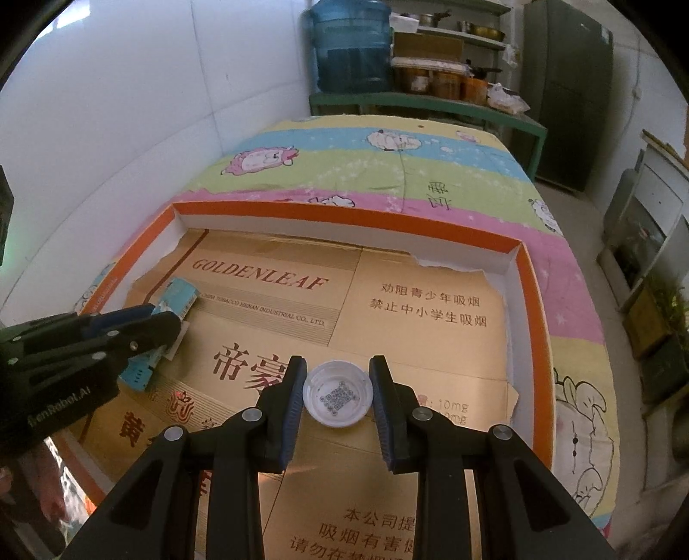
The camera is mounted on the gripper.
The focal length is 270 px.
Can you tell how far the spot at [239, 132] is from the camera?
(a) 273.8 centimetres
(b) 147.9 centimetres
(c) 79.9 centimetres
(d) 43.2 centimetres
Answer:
d
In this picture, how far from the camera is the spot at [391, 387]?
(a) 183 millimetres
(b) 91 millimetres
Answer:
b
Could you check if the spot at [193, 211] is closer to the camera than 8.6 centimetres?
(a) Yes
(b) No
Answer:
b
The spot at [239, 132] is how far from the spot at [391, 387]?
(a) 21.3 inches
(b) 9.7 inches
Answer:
a
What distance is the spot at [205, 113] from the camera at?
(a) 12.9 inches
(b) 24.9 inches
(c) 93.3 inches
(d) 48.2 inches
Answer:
a
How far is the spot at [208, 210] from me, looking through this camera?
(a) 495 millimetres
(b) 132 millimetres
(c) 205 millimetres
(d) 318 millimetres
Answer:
c
